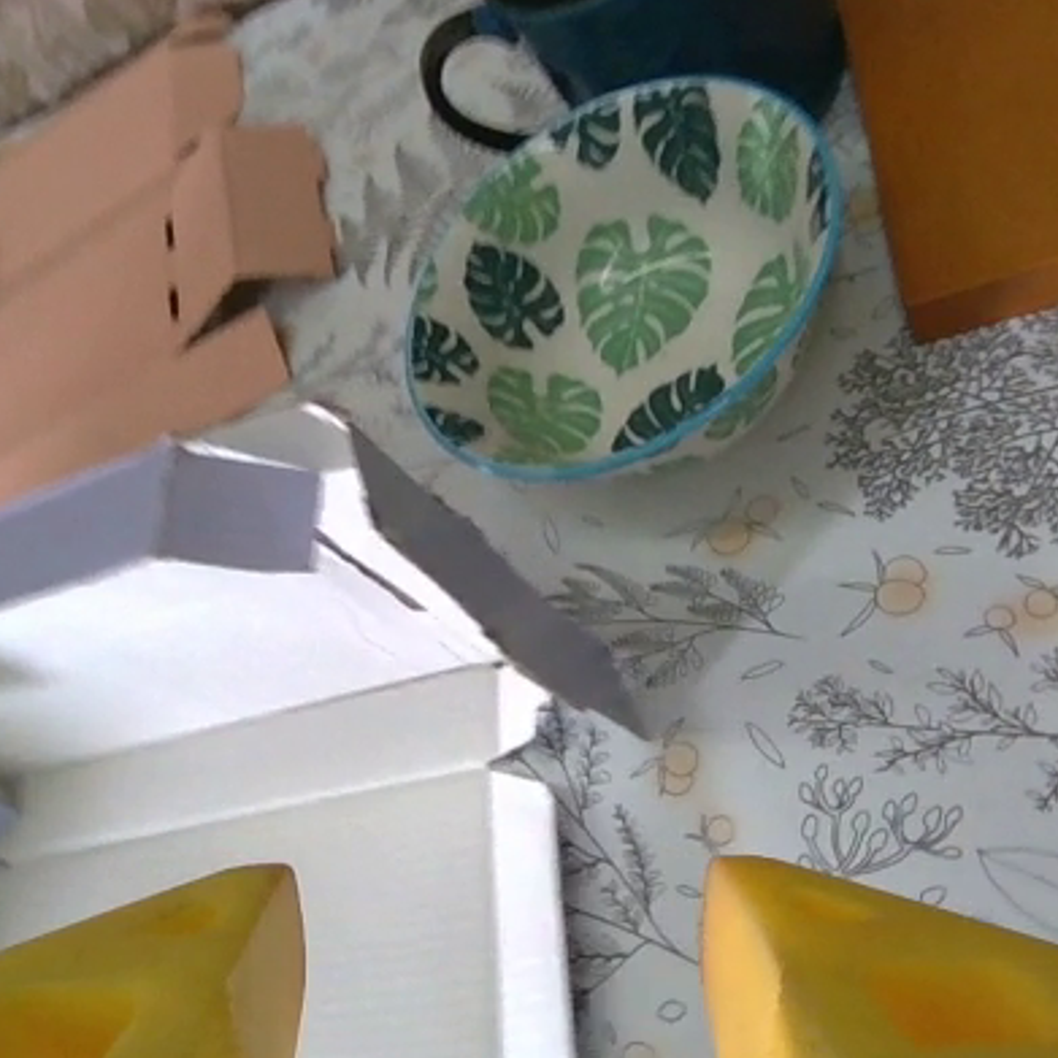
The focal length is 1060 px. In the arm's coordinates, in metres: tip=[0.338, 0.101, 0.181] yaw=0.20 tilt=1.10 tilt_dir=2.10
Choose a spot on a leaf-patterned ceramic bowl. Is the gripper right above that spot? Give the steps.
Leaf-patterned ceramic bowl: pixel (618, 296)
Spot straight below the gripper: (942, 1049)
Gap right in the image ≈ -0.042 m
Gap up in the image ≈ 0.209 m
Image right, in the arm's axes = (cos(yaw), sin(yaw)) = (cos(0.20), sin(0.20)) = (0.980, 0.199)
Image up, in the arm's axes = (-sin(yaw), cos(yaw)) = (-0.199, 0.980)
Move = gap right · image right + gap up · image up = -0.042 · (0.980, 0.199) + 0.209 · (-0.199, 0.980) = (-0.083, 0.196) m
New position = tip + move = (0.338, 0.101) + (-0.083, 0.196) = (0.255, 0.297) m
Distance to move = √((-0.083)² + 0.196²) = 0.213 m
Lined up (within 0.02 m)? 0.213 ≥ 0.02, so no
